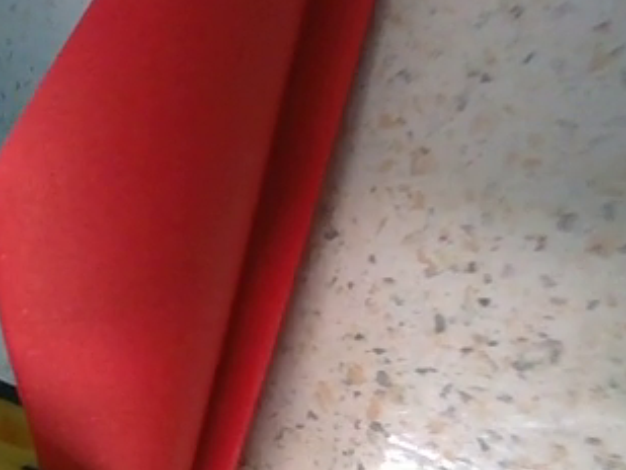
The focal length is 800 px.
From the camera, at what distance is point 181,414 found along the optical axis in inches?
5.37

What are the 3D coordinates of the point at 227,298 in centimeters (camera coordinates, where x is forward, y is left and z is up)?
(13.6, 1.5, -1.1)

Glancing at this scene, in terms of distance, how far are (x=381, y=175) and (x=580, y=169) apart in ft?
0.109

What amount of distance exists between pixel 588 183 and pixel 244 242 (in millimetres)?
53

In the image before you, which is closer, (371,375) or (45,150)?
(45,150)

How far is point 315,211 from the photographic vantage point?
150 millimetres

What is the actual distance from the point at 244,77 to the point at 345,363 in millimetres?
57

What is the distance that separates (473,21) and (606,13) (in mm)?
20

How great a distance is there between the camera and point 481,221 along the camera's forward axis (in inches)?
5.16

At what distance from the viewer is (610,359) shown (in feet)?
0.396

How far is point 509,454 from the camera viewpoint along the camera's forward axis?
0.131m

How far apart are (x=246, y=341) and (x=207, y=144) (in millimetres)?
44

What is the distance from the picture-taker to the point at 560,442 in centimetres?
12.6

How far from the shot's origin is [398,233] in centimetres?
14.0

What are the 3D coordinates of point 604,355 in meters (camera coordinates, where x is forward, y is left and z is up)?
(0.121, -0.042, -0.018)

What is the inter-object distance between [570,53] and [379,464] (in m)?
0.077

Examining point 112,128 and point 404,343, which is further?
point 404,343

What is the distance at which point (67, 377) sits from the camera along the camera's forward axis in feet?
0.433

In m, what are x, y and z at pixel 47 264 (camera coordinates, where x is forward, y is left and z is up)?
(0.126, 0.044, -0.005)

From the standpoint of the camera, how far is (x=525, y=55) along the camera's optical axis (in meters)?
0.125
